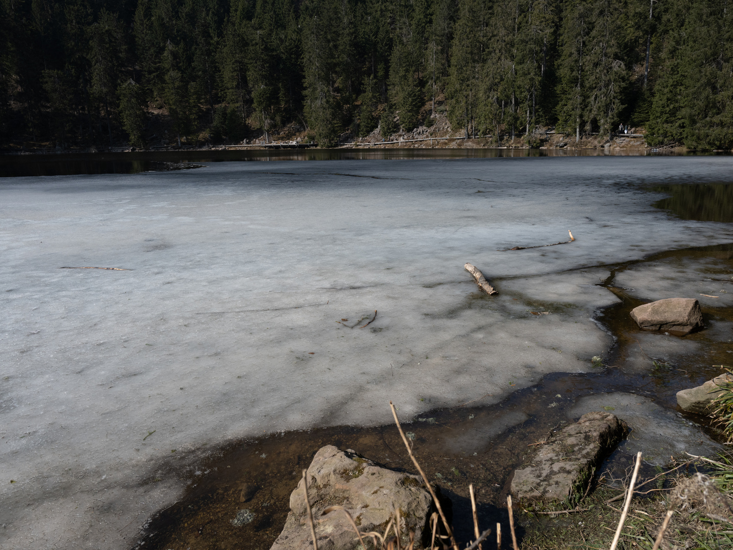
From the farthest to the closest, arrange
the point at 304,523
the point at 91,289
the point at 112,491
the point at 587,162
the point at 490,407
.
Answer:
1. the point at 587,162
2. the point at 91,289
3. the point at 490,407
4. the point at 112,491
5. the point at 304,523

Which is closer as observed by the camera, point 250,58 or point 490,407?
point 490,407

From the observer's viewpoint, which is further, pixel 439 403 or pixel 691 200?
pixel 691 200

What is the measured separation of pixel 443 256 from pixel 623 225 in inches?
164

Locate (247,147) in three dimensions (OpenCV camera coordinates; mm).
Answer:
(-19053, -20531, 72316)

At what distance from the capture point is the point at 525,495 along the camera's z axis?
78.6 inches

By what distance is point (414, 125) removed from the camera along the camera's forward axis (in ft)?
215

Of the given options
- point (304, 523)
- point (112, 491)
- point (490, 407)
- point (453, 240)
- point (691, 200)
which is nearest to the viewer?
point (304, 523)

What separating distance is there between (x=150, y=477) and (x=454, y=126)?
62301 mm

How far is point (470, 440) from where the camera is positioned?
8.12 feet

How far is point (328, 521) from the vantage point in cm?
168

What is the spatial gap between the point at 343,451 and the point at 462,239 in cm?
545

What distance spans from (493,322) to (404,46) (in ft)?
251

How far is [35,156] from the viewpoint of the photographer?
178 feet

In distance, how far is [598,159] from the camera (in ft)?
86.8

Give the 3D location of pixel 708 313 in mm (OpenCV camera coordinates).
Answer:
(3188, 361, 4058)

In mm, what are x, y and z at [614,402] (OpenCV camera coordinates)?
(1567, 805, 2771)

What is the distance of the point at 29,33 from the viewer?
7303 centimetres

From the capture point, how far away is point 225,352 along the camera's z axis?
11.6ft

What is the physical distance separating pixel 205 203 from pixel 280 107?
72.4 m

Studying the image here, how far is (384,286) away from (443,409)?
2.31 meters

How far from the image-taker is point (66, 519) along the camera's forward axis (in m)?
2.00

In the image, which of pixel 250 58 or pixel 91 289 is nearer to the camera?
pixel 91 289
